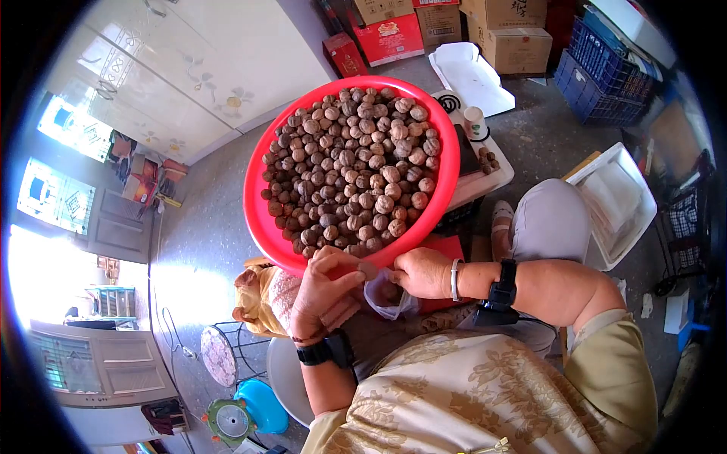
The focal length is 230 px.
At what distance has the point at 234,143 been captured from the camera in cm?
145.1

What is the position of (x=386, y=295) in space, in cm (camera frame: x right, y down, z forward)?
(3.6, 13.7, 48.0)

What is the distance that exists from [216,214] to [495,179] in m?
1.55

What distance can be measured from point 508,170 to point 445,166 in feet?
0.84

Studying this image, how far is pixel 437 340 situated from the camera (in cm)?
32.8

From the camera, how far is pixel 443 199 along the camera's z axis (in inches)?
15.78

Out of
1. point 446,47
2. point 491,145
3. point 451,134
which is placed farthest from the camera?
point 446,47

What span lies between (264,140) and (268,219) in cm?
23.8

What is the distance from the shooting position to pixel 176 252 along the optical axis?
1.44 m

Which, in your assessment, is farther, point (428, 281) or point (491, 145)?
point (491, 145)

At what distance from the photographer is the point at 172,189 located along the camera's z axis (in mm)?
1742

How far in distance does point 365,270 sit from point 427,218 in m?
0.14

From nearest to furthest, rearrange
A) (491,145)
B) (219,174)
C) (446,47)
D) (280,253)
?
(280,253), (491,145), (446,47), (219,174)

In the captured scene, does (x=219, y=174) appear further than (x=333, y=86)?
Yes

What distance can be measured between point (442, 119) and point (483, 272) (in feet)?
1.10

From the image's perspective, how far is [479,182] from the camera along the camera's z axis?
547 mm

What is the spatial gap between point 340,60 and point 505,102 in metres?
0.87

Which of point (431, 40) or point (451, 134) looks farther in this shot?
point (431, 40)

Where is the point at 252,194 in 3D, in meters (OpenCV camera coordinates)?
(-0.308, -0.097, 0.555)

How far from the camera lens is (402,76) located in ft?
3.69

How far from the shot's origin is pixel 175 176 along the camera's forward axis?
1769mm

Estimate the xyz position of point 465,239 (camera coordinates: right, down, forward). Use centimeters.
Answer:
(35.7, 3.1, 80.9)

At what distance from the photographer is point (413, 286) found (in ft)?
1.09
